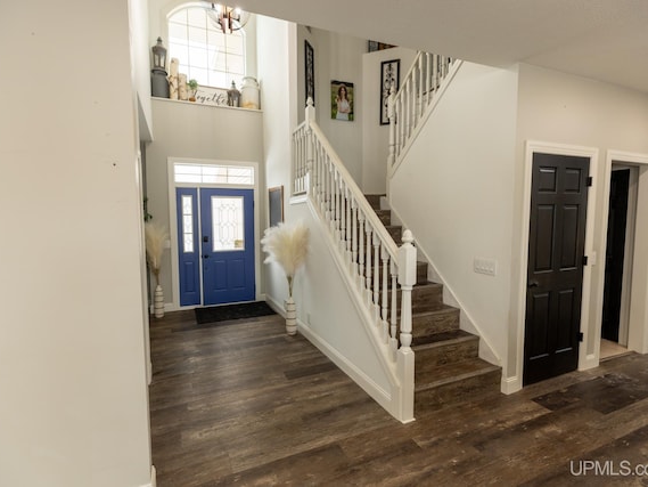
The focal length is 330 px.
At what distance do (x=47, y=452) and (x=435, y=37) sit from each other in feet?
10.7

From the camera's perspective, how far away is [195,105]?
17.3 feet

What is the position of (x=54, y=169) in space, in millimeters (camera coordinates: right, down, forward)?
(-1274, -349, 1501)

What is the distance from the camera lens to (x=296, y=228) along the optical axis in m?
4.03

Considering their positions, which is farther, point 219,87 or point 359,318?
point 219,87

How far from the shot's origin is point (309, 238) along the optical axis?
401cm

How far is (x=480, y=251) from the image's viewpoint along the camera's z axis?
3028 millimetres

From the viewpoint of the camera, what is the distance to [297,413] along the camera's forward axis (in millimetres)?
2574

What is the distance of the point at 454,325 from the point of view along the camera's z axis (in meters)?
3.25

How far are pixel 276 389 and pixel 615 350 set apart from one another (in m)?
3.82

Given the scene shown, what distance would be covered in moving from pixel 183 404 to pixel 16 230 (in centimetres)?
185

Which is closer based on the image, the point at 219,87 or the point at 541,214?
the point at 541,214

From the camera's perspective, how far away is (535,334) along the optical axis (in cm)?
303

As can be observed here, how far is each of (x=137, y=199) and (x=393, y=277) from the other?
5.98 ft

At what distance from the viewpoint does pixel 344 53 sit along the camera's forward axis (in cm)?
560

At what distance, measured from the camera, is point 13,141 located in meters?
1.44

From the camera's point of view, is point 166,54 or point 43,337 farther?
point 166,54

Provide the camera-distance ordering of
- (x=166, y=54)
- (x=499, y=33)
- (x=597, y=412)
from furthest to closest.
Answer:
(x=166, y=54)
(x=597, y=412)
(x=499, y=33)

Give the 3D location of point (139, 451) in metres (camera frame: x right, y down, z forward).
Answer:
(-0.99, 1.11, 1.73)

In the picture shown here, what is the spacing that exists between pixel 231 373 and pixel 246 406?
616 millimetres

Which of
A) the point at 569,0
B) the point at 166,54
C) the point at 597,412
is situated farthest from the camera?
the point at 166,54

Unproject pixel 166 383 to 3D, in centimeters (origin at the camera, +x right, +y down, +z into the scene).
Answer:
(-146, 130, 299)

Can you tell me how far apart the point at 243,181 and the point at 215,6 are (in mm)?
2520
